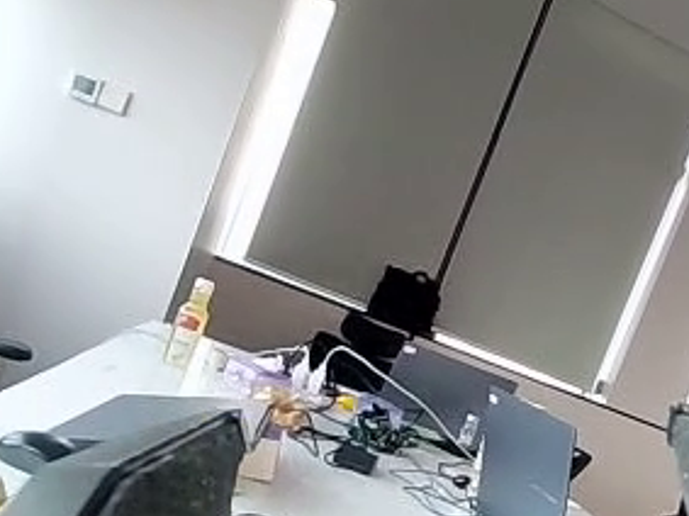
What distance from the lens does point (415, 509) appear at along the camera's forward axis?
3.733 ft

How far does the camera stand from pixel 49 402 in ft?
3.363

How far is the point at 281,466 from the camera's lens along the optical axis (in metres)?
1.128

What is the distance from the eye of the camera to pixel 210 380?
5.010 feet
